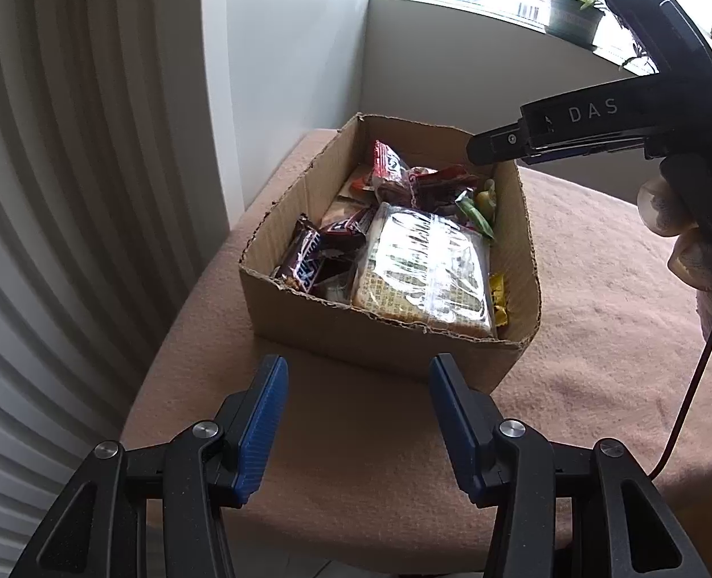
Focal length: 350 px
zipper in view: 0.
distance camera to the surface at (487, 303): 19.9 cm.
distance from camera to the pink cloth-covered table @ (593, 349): 22.8 cm.
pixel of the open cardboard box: (383, 349)
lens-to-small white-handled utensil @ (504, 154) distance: Not in the image.
